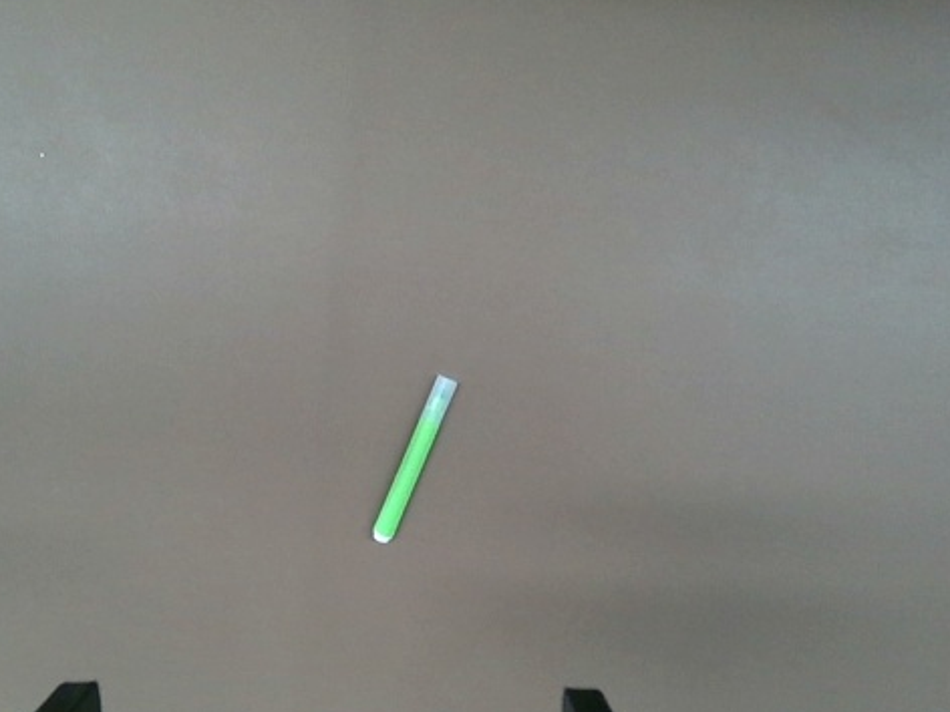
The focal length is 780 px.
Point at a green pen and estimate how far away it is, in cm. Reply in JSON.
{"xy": [441, 393], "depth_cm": 57.0}
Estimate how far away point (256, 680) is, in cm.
61.2
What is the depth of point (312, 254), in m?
0.561
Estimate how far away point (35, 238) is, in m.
0.561
